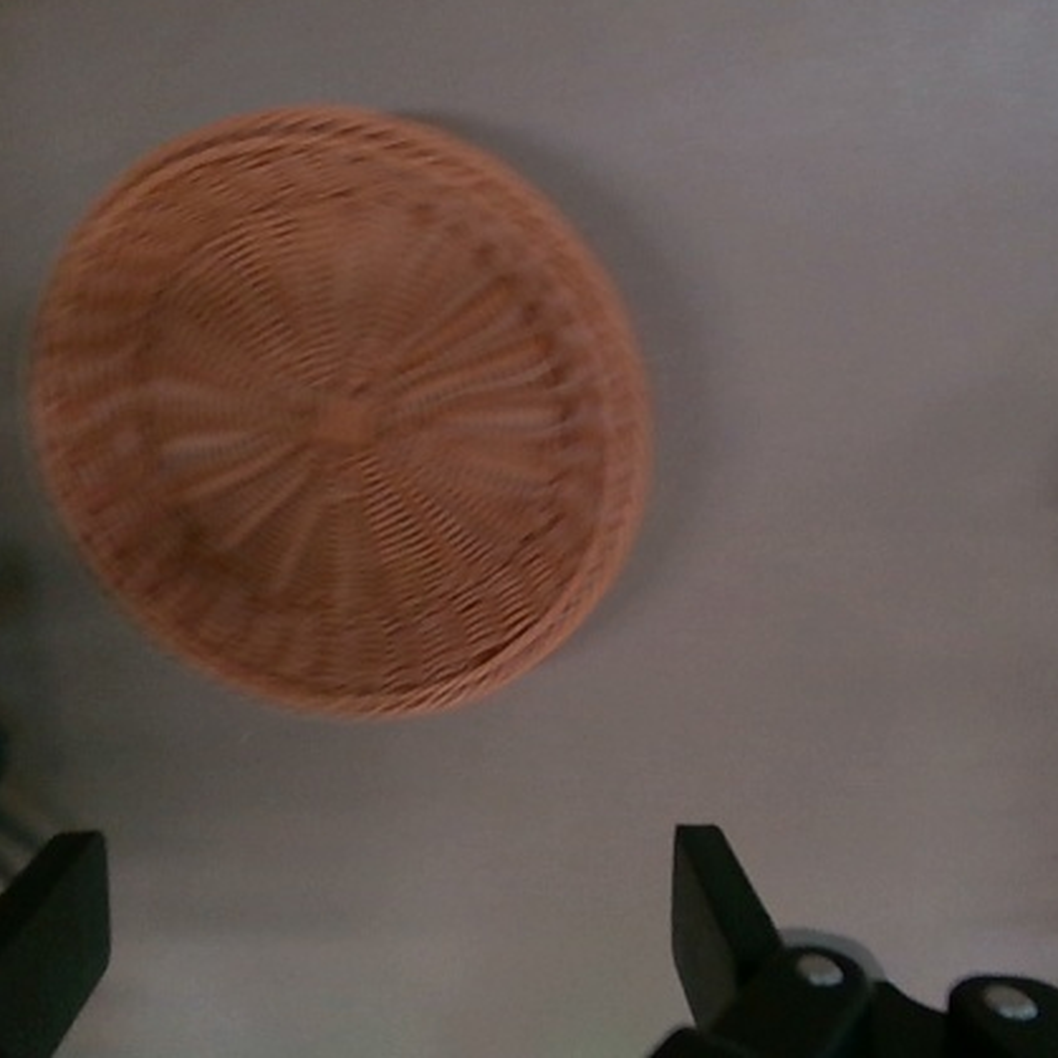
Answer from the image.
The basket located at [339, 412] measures 0.290 metres across.
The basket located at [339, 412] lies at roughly 0.496 metres from the camera.
